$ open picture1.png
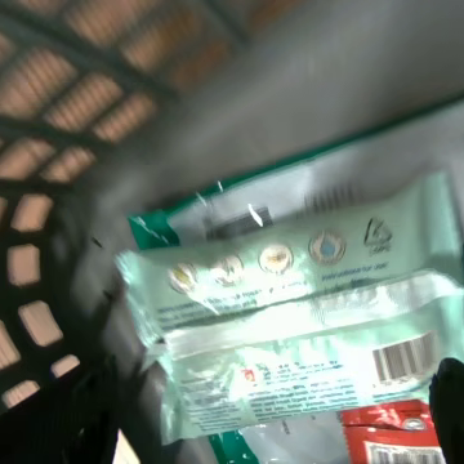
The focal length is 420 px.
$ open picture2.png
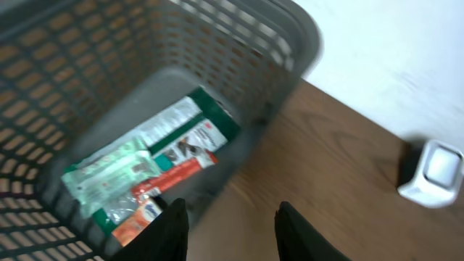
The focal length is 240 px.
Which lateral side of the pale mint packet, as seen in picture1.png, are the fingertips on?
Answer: left
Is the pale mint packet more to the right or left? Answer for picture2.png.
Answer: left
